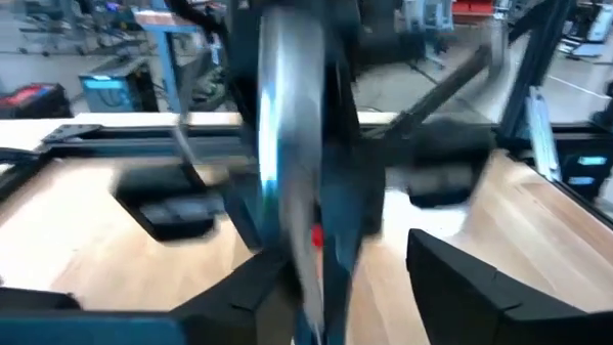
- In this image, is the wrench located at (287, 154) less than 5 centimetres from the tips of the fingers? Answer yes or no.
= yes
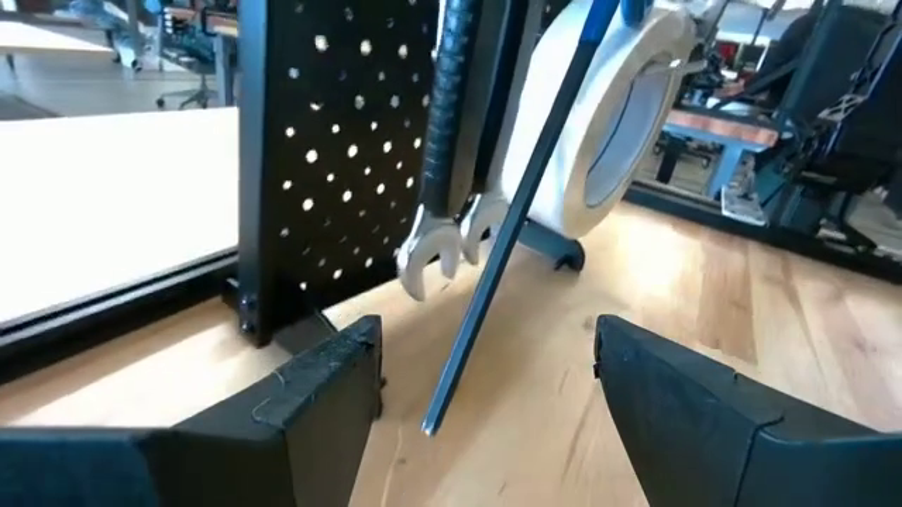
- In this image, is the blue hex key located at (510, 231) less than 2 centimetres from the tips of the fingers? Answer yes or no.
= no
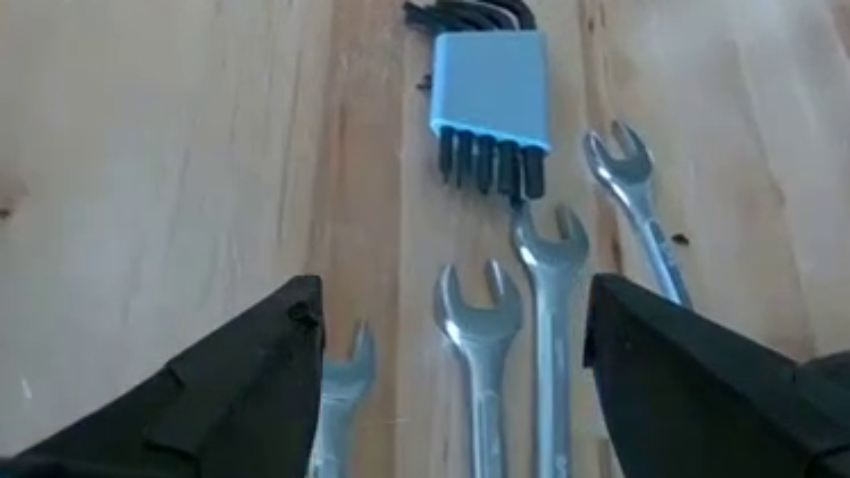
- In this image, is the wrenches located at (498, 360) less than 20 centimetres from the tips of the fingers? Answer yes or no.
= yes
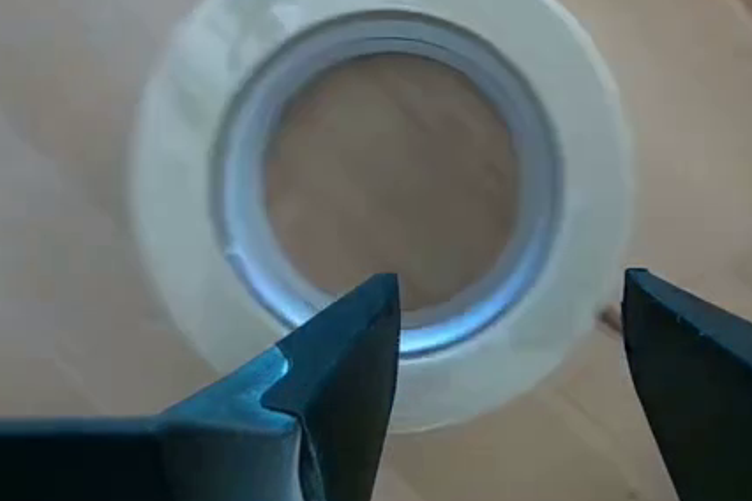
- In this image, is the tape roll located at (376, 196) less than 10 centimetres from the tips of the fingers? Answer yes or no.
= yes
